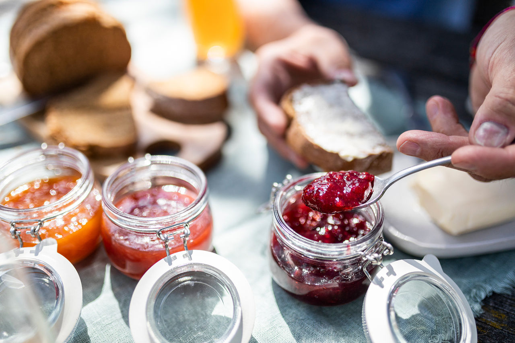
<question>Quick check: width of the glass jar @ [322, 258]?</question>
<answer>8cm.</answer>
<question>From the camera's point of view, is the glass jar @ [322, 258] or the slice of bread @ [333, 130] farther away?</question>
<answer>The slice of bread.</answer>
